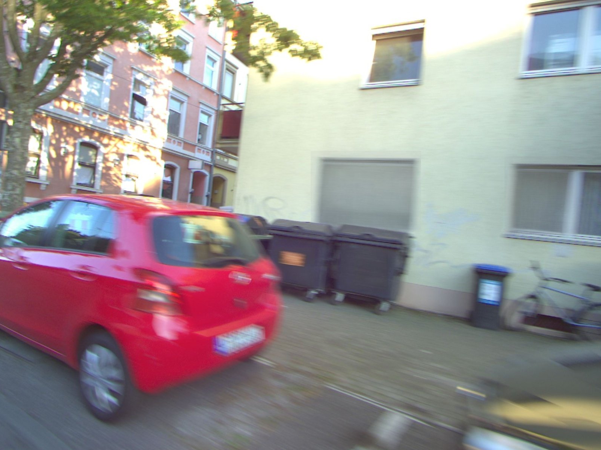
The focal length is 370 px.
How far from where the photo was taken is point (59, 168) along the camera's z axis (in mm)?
16451

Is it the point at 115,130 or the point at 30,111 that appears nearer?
the point at 30,111

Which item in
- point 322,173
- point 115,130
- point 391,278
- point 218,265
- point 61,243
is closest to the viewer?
point 218,265

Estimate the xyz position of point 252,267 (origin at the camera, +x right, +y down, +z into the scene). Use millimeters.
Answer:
(-398, 344, 3047)

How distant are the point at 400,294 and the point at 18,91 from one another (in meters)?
7.84

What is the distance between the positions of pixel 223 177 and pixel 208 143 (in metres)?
2.63

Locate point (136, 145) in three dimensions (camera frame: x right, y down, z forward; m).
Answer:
(-8.87, -4.12, 19.84)

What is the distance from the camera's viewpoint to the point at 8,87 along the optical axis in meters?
6.41

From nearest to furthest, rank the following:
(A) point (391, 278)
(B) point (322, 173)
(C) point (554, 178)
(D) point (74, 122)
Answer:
(A) point (391, 278)
(C) point (554, 178)
(B) point (322, 173)
(D) point (74, 122)

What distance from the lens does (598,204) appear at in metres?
6.58

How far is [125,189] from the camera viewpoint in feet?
69.0

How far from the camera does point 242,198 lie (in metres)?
9.29

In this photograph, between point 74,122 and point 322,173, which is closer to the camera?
point 322,173

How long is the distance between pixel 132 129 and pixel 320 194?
15133mm

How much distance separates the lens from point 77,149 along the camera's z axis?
1708 cm

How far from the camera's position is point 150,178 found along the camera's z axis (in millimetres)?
20848

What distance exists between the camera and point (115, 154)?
1880 centimetres

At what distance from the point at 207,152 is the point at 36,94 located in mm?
17819

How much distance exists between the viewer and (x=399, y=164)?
7.76 meters

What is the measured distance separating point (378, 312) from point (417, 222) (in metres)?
1.94

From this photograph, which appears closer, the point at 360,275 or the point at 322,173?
the point at 360,275

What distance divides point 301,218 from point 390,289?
2921mm

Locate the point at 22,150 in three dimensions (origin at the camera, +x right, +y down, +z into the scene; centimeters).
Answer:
(-501, -129, 655)
